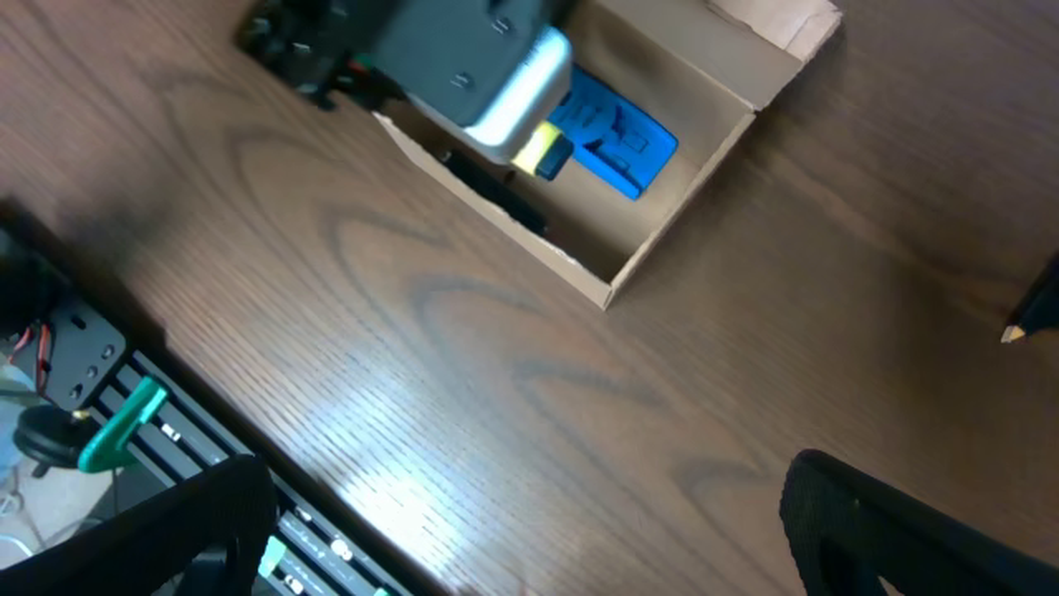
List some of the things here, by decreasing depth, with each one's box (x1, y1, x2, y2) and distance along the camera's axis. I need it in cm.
blue plastic object: [549, 68, 678, 200], 39.4 cm
green clamp: [78, 377, 169, 473], 38.5 cm
black pencil: [1001, 255, 1059, 343], 35.8 cm
cardboard box: [377, 0, 841, 308], 31.1 cm

